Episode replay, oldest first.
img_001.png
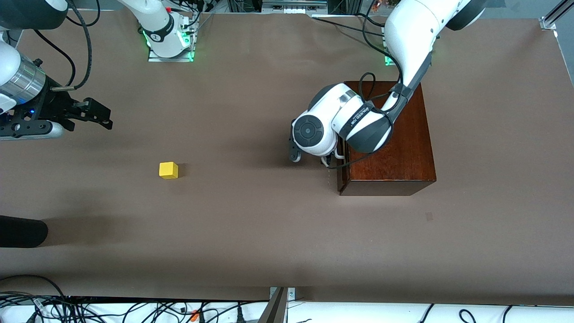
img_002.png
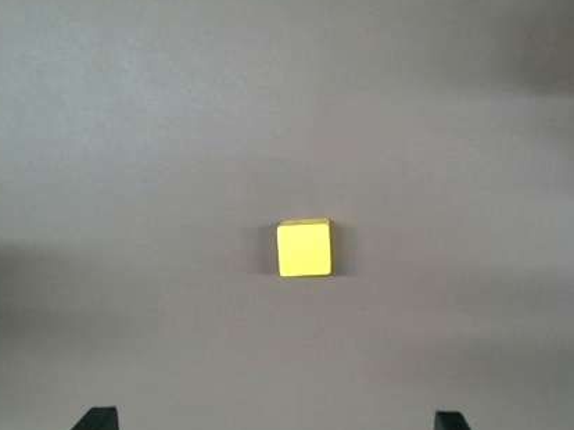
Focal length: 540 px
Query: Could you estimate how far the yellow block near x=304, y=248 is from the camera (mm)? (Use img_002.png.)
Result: 516
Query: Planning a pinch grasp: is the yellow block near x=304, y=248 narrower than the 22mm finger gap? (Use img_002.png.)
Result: no
